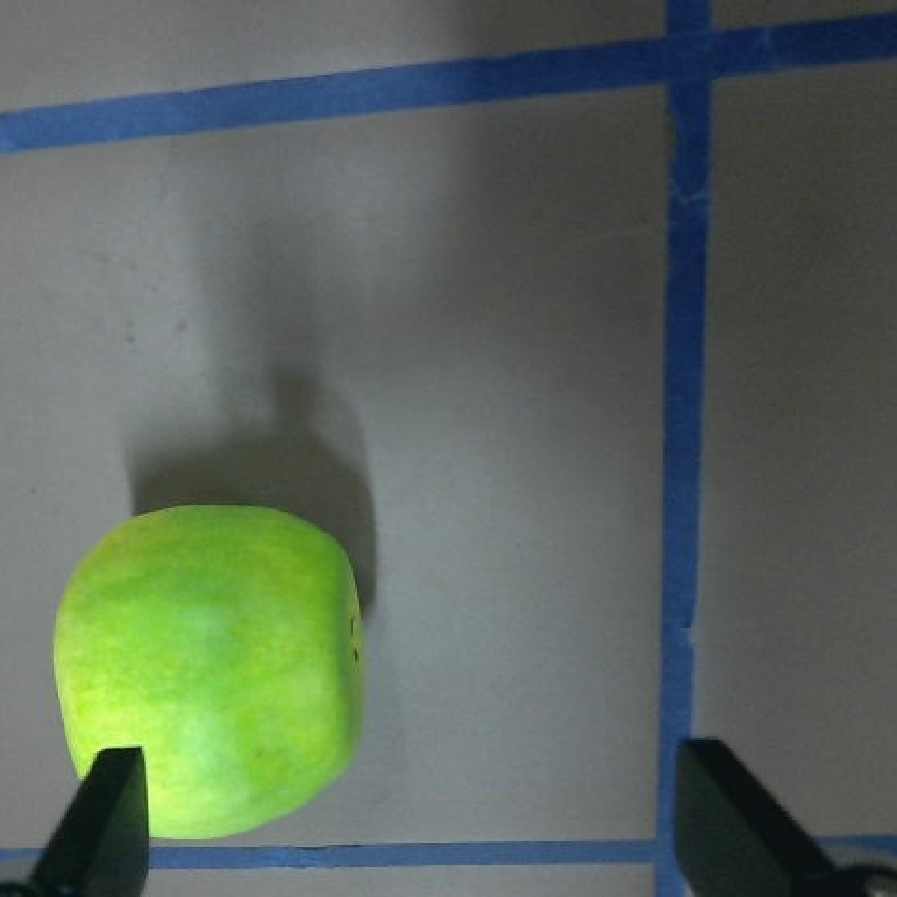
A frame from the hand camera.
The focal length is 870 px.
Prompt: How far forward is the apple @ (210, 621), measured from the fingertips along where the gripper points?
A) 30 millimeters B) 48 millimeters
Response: A

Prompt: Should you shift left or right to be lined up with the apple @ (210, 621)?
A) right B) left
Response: B

